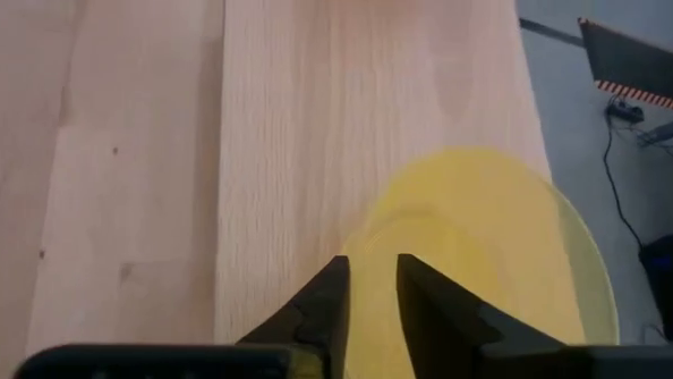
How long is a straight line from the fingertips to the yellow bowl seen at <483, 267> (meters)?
0.084
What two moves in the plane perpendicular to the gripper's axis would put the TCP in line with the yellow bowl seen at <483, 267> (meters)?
right 0.058 and down 0.030
